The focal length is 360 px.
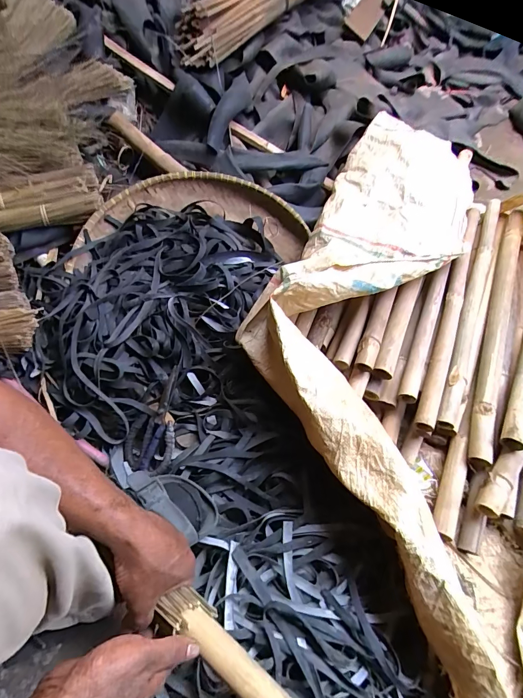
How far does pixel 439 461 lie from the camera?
0.664m

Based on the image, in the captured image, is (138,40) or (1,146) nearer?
(1,146)

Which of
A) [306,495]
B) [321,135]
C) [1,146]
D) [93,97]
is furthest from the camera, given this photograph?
[321,135]

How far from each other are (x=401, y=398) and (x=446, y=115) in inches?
38.67

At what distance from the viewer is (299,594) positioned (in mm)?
485

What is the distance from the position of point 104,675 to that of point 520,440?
2.090 ft

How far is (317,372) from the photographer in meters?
0.514

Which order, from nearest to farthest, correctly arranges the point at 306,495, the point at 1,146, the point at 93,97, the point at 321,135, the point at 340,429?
the point at 340,429 < the point at 306,495 < the point at 1,146 < the point at 93,97 < the point at 321,135

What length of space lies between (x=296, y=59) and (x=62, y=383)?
118.3 centimetres

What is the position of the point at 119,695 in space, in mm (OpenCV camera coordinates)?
(-118, 288, 301)

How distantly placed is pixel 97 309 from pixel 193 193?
35.7 cm

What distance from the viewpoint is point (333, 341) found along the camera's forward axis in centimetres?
71.3

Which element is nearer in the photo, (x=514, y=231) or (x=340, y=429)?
(x=340, y=429)

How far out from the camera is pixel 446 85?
1266 millimetres

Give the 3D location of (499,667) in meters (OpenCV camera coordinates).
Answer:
(0.337, 0.451, 0.512)

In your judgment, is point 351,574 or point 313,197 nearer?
point 351,574

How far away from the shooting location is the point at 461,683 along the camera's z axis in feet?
1.386

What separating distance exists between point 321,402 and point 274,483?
167mm

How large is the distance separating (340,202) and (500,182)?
0.655 meters

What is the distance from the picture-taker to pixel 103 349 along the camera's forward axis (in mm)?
668

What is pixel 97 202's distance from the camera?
2.538ft

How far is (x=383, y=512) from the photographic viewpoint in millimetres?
436

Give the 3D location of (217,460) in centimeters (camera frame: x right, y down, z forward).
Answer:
(-7.0, 17.9, 58.1)
